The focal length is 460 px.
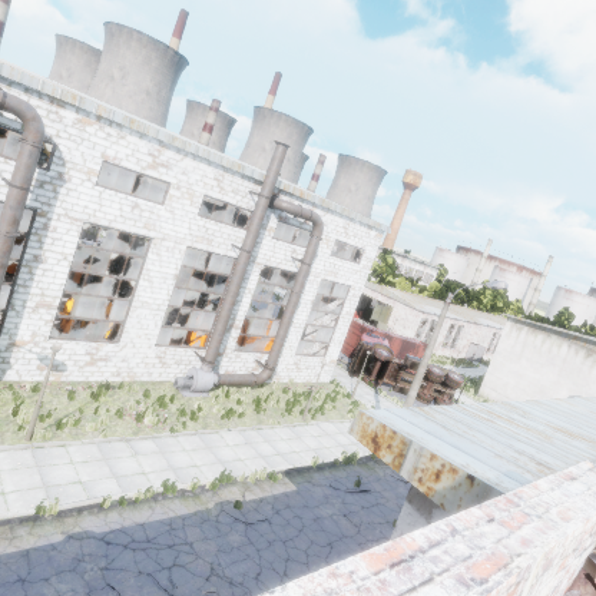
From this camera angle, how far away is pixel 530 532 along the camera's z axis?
1926mm

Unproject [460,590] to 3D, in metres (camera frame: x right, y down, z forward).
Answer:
(0.52, 0.92, 1.44)

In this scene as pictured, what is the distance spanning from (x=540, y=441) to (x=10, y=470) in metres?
15.1

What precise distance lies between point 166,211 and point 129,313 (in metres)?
4.91

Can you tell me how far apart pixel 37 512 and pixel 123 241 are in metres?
28.3

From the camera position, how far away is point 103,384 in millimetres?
20935

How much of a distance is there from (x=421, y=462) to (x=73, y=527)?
1257 centimetres

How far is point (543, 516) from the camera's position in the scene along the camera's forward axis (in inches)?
82.8

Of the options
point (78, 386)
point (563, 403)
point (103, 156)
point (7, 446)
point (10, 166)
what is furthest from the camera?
point (78, 386)

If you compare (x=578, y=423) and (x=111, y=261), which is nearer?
(x=578, y=423)

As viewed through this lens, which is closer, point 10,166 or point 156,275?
point 10,166

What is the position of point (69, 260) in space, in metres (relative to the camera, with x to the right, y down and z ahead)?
(-9.01, -1.57, 19.18)

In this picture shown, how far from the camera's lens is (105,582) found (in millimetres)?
12033

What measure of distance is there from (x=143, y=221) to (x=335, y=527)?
47.5ft

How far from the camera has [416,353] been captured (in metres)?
39.7

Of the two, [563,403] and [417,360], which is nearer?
[563,403]

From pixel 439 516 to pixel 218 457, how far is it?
15.6 m

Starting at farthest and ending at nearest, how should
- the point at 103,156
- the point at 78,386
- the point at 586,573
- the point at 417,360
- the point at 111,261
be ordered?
the point at 111,261
the point at 417,360
the point at 78,386
the point at 103,156
the point at 586,573

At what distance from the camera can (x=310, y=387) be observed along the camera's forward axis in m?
29.2

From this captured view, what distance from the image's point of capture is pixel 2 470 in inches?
575

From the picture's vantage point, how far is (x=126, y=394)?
21372 millimetres

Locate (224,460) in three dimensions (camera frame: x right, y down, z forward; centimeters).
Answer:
(-280, 634, 1869)

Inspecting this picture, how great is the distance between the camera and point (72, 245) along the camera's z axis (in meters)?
19.1
